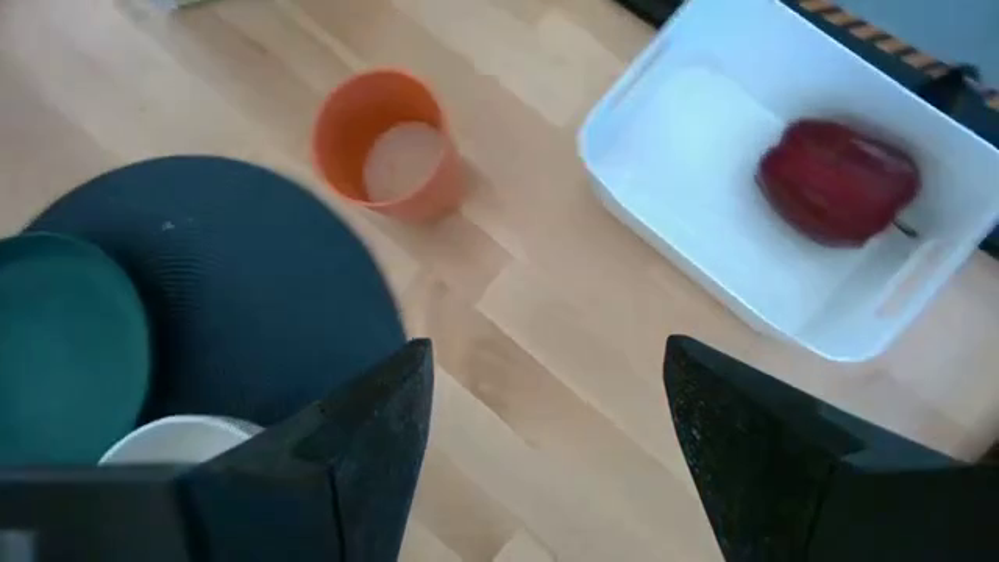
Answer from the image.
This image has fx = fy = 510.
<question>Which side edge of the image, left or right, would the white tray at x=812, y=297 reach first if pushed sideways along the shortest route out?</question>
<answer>right</answer>
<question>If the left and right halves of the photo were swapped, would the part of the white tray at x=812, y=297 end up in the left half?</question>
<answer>yes</answer>
